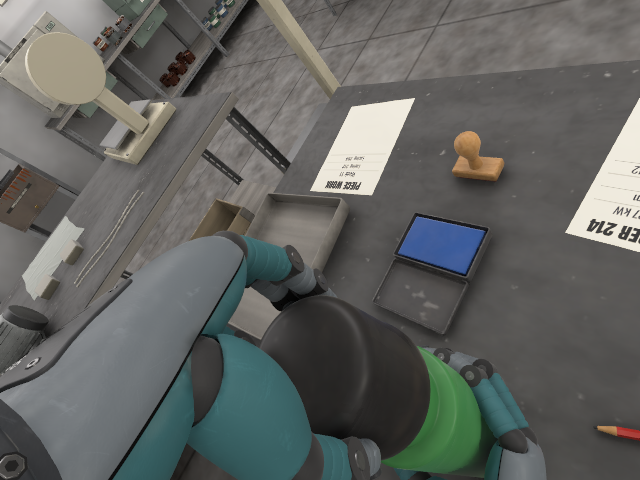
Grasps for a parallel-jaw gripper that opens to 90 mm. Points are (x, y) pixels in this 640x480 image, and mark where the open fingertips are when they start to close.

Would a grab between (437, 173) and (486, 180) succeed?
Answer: No

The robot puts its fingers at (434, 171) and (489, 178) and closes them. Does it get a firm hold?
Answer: No

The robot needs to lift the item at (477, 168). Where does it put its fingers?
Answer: [[447, 148], [496, 157]]

